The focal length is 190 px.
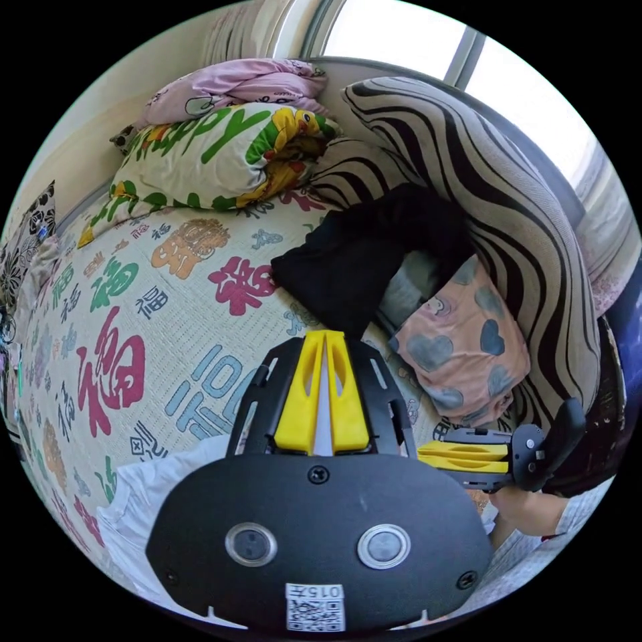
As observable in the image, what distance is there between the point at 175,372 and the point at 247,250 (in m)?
0.280

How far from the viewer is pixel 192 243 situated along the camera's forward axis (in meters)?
0.348

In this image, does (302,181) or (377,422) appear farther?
(302,181)

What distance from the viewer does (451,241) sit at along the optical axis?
0.272 m

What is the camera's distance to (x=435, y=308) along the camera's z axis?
0.914 feet

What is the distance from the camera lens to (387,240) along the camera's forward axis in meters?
0.313

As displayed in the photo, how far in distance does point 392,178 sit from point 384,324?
0.404 metres

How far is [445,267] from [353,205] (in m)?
0.242

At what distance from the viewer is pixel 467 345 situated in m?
0.255

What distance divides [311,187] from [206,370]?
625mm

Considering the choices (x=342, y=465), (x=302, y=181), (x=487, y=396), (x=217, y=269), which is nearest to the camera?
(x=342, y=465)

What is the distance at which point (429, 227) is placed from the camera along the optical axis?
10.87 inches

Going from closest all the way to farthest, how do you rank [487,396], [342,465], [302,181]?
[342,465]
[487,396]
[302,181]

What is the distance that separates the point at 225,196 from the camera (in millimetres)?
357

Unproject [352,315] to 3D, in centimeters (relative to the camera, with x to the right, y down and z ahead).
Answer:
(4.3, -1.9, 28.7)

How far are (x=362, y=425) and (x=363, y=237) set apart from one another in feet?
1.131

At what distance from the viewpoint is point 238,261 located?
347 mm

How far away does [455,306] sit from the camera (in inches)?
10.64

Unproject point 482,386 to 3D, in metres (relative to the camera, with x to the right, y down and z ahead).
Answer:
(0.265, 0.098, 0.239)

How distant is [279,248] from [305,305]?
0.562ft

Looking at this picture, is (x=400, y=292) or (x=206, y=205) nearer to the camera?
(x=400, y=292)

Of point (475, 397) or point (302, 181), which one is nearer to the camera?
point (475, 397)

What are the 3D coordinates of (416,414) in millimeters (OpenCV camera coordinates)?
(158, 149, 278)
